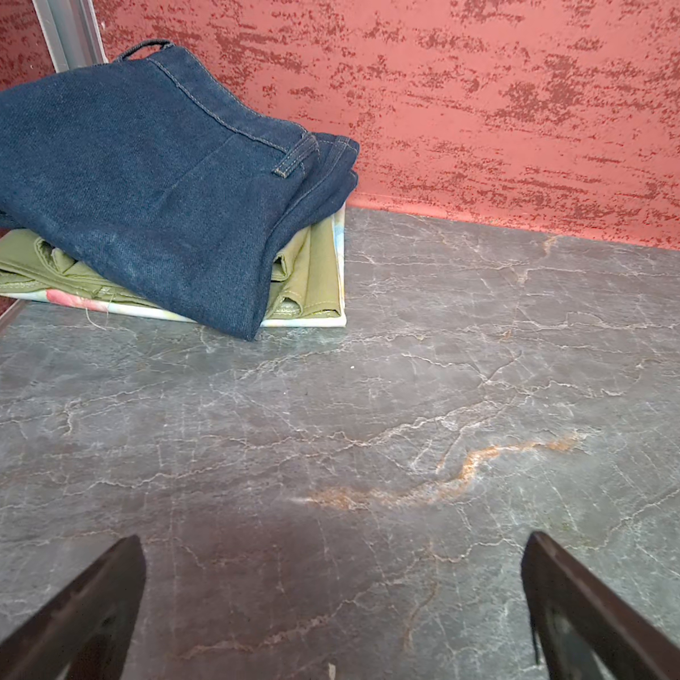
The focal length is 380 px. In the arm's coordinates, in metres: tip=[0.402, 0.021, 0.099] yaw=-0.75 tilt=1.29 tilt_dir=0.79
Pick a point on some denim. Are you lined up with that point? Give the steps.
Denim: at (118, 157)
Where the gripper would land, going straight down: (310, 646)
Gap right in the image: about -0.139 m
Gap up in the image: about 0.233 m
Image right, in the arm's axes = (cos(yaw), sin(yaw)) = (cos(-0.75), sin(-0.75)) = (0.732, -0.682)
Image up, in the arm's axes = (-sin(yaw), cos(yaw)) = (0.682, 0.732)
Move = gap right * image right + gap up * image up = -0.139 * (0.732, -0.682) + 0.233 * (0.682, 0.732) = (0.057, 0.265) m
Goal = tip + move = (0.402, 0.021) + (0.057, 0.265) = (0.459, 0.286) m
Distance to move = sqrt(0.057^2 + 0.265^2) = 0.271 m
Lined up (within 0.02 m)? 0.271 >= 0.02, so no
